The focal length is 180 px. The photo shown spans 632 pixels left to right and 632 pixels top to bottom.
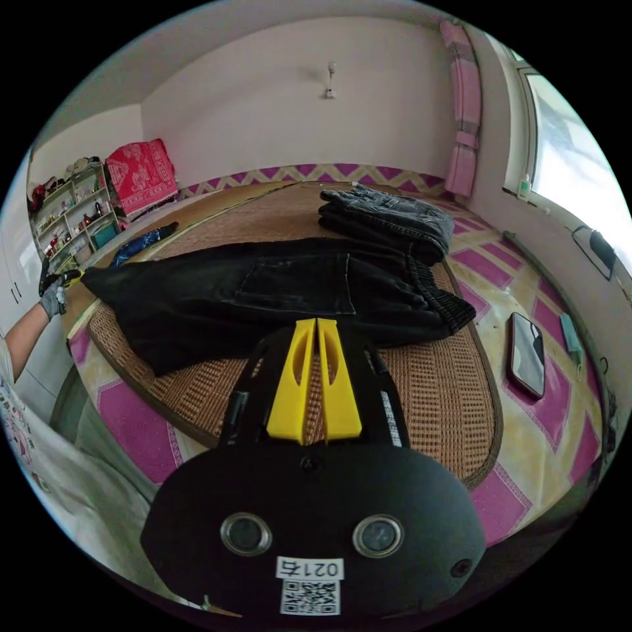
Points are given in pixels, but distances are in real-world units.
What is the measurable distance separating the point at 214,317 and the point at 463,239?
45.27 inches

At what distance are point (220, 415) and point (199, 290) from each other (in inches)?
13.13

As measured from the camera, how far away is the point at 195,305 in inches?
15.13

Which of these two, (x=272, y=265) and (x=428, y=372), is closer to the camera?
(x=428, y=372)

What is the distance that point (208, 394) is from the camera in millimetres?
279

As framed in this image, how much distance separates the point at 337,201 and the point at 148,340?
755mm

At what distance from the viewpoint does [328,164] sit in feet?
6.248

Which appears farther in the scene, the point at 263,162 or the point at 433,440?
the point at 263,162

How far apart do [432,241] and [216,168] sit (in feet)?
11.107

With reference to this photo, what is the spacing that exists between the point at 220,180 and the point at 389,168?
2.561 meters

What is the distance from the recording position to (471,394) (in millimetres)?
244

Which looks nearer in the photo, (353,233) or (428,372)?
(428,372)

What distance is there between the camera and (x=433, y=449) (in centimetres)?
19.9

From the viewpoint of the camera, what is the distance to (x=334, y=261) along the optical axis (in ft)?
1.528

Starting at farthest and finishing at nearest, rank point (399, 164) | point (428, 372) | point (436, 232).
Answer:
1. point (399, 164)
2. point (436, 232)
3. point (428, 372)

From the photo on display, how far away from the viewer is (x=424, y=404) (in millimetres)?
249

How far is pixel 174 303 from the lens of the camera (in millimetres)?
402

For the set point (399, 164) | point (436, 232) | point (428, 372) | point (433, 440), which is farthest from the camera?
point (399, 164)

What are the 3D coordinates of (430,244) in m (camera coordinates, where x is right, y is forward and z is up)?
(0.341, 0.443, 0.219)

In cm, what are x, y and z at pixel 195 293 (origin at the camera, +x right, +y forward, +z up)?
(-30.7, 43.1, 7.3)

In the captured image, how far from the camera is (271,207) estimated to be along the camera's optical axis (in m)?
1.036

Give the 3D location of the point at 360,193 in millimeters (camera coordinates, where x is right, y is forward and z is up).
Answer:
(215, 687, 560)

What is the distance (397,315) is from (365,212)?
1.386 ft
